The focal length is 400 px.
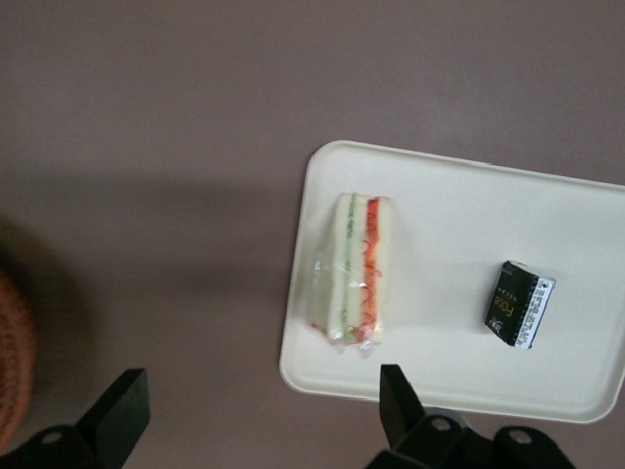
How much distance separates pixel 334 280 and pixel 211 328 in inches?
6.32

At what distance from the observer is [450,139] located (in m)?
0.38

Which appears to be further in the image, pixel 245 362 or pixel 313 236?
pixel 245 362

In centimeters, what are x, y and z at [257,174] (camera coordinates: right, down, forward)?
(-5.3, -5.8, 38.5)

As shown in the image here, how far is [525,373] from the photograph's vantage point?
0.43m

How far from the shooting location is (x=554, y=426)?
0.44m

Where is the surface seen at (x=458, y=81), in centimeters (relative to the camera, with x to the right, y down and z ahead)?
(13.7, -14.4, 37.0)

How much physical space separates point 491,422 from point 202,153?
0.43 metres

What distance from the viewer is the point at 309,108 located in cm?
37.4

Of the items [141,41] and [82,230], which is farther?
[82,230]

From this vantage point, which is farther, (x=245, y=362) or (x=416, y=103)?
(x=245, y=362)

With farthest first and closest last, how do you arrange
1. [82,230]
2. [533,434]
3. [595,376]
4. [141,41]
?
1. [595,376]
2. [82,230]
3. [141,41]
4. [533,434]

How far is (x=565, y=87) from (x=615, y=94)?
1.95 inches

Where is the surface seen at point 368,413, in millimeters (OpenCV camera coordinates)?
(62, 200, 438)

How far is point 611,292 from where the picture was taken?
1.351 ft

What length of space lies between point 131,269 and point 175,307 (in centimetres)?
5.8

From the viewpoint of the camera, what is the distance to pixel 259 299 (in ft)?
1.35

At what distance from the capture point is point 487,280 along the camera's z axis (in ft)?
1.33

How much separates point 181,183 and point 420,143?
0.768 feet

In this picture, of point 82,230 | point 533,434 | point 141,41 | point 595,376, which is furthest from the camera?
point 595,376

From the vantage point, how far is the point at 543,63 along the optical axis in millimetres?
368

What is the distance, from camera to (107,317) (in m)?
0.41

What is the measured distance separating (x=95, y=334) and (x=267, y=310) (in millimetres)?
182
